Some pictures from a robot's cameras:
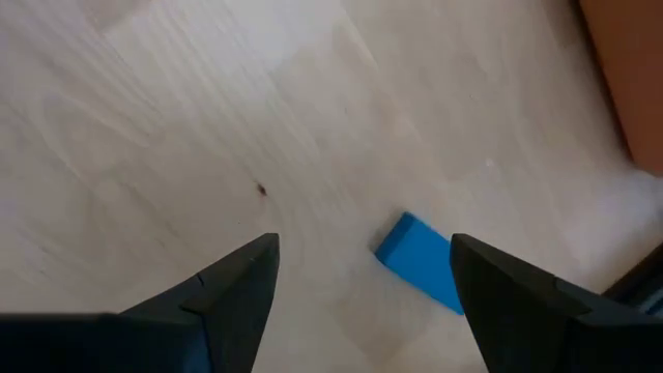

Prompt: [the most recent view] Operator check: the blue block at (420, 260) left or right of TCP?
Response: right

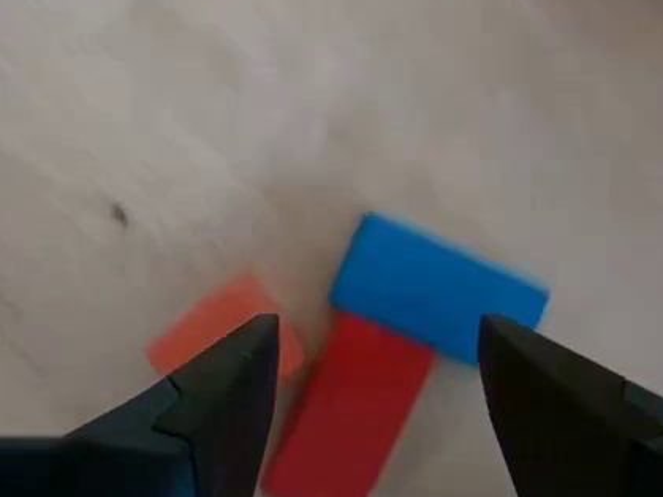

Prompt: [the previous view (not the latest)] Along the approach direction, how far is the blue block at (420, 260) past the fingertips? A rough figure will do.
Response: 52 millimeters

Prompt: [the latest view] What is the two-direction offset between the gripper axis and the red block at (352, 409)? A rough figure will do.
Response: 4 millimeters to the left, then 41 millimeters down

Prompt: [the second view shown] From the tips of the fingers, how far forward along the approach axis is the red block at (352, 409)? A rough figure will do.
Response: 27 millimeters

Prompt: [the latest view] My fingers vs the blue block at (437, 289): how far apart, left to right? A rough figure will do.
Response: 20 millimeters to the right

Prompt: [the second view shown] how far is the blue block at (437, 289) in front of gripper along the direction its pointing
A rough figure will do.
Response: 39 millimeters

